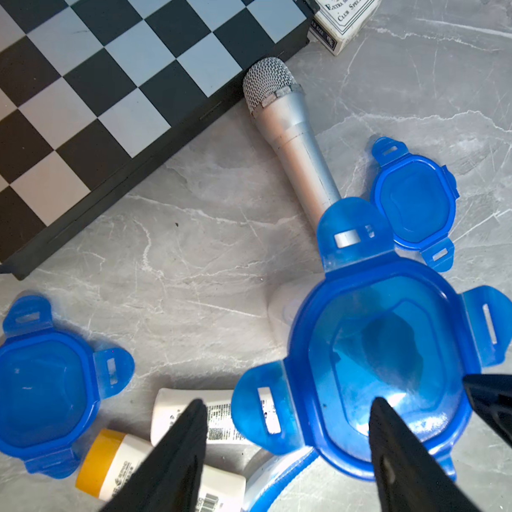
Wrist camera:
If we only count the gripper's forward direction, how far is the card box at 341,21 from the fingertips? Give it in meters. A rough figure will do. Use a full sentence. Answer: The card box at 341,21 lies ahead of the gripper tips, along the gripper axis, by 0.27 meters.
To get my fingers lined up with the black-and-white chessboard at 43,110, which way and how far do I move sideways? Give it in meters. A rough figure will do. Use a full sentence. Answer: The horizontal offset in the image from the tool tip to the black-and-white chessboard at 43,110 is 0.17 meters left.
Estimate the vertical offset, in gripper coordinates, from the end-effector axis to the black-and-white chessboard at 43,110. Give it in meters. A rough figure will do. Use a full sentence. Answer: The up/down offset of the black-and-white chessboard at 43,110 from the tool axis, in the gripper's own frame, is 0.08 meters up.
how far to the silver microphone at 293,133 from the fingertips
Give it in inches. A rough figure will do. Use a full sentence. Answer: The straight-line distance between the gripper tips and the silver microphone at 293,133 is 8 inches.
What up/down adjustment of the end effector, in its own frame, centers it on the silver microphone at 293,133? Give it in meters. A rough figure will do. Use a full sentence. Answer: For the arm to point straight at the silver microphone at 293,133, its up/down shift in the gripper's frame is 0.06 meters up.
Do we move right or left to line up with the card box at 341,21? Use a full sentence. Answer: The card box at 341,21 lies to the gripper's right.
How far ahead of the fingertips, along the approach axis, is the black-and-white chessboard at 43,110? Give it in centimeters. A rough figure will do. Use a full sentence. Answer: The approach depth from the fingertips to the black-and-white chessboard at 43,110 is about 16 centimeters.
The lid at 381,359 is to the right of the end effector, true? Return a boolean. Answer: True
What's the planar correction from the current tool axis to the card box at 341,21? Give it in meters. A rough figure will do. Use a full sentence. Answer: The alignment correction needed for the card box at 341,21 in the end effector's frame is 0.05 meters right and 0.15 meters up.
